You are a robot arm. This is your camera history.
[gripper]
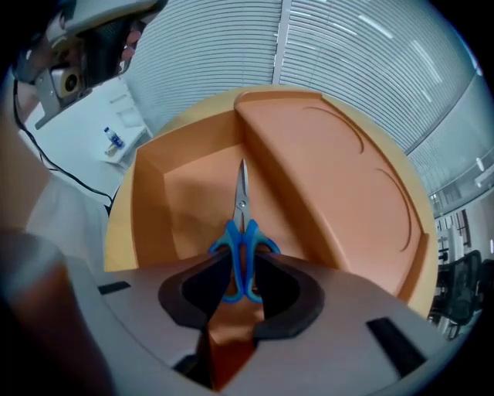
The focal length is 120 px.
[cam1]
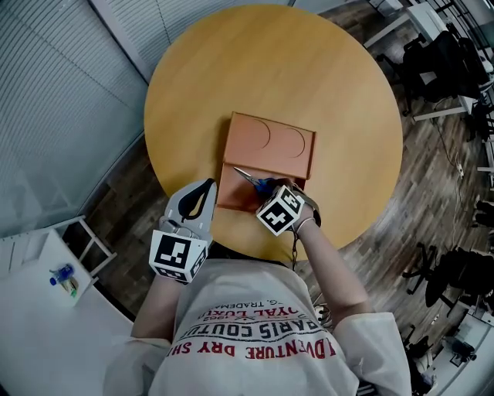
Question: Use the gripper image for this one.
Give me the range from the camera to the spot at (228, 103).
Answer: About 9.7 inches

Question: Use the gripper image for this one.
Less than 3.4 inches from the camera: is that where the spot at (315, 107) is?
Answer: No

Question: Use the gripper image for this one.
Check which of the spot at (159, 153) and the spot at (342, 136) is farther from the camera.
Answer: The spot at (159, 153)

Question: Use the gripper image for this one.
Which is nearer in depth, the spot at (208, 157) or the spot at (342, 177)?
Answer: The spot at (342, 177)

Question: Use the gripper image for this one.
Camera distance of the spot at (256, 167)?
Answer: About 5.7 inches

